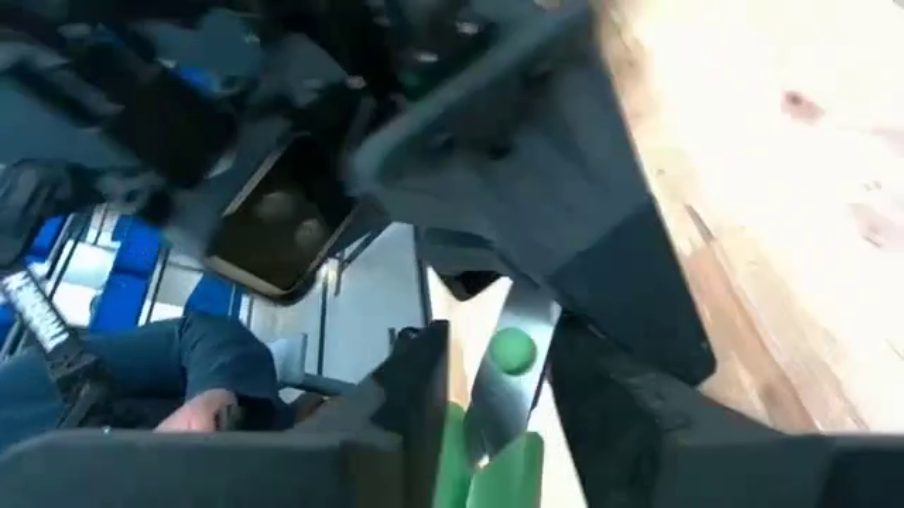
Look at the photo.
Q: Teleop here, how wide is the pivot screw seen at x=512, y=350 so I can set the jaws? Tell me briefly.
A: Around 0.5 inches across.
